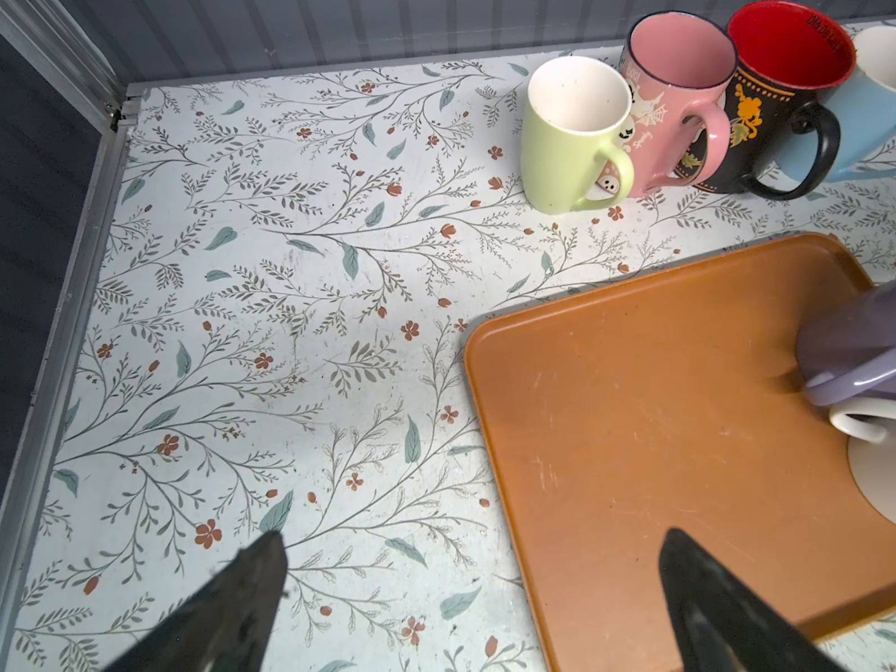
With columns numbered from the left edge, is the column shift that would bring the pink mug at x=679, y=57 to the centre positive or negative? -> negative
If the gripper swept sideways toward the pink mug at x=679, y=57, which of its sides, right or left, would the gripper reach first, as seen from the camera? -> left
